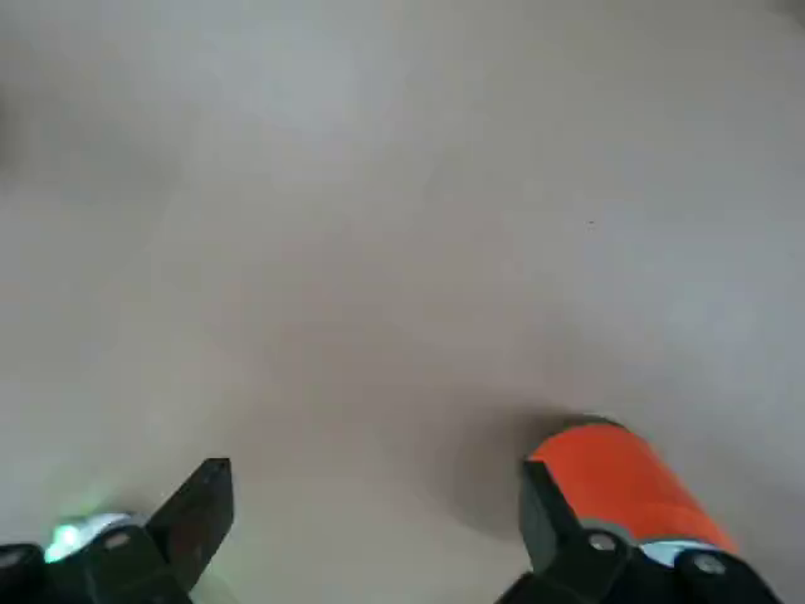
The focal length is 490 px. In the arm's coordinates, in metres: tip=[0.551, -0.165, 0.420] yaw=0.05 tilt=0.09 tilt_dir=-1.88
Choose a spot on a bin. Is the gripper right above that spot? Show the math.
Bin: pixel (620, 487)
Spot straight below the gripper: (415, 275)
Error right in the picture ≈ 0.203 m
Error up in the picture ≈ -0.190 m
Picture right, in the arm's axes = (cos(yaw), sin(yaw)) = (cos(0.05), sin(0.05)) = (0.999, 0.050)
Picture up, in the arm's axes = (-sin(yaw), cos(yaw)) = (-0.050, 0.999)
Move = error right × picture right + error up × picture up = 0.203 × (0.999, 0.050) + (-0.190) × (-0.050, 0.999) = (0.212, -0.180) m
Target = tip + move = (0.551, -0.165) + (0.212, -0.180) = (0.763, -0.345) m
Length of the move = √(0.212² + (-0.180)²) = 0.278 m
Lined up (within 0.02 m)? 0.278 ≥ 0.02, so no
